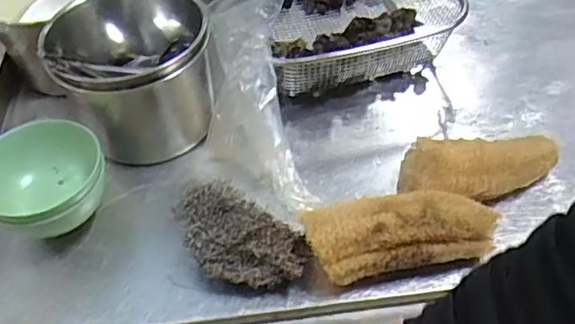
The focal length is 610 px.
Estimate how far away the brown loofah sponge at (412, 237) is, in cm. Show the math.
Edges: (313, 252), (498, 213)
Physical size ≈ 15.7 cm
Apparent size = √((498 − 313)² + (252 − 213)²) = 189 px
Distance from the camera = focal length × physical size ÷ apparent size = 610 × 15.7 ÷ 189 = 50.7 cm
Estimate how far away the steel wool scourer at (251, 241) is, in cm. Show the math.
Edges: (181, 197), (300, 277)
Physical size ≈ 12.0 cm
Apparent size = √((300 − 181)² + (277 − 197)²) = 143 px
Distance from the camera = focal length × physical size ÷ apparent size = 610 × 12.0 ÷ 143 = 51.2 cm
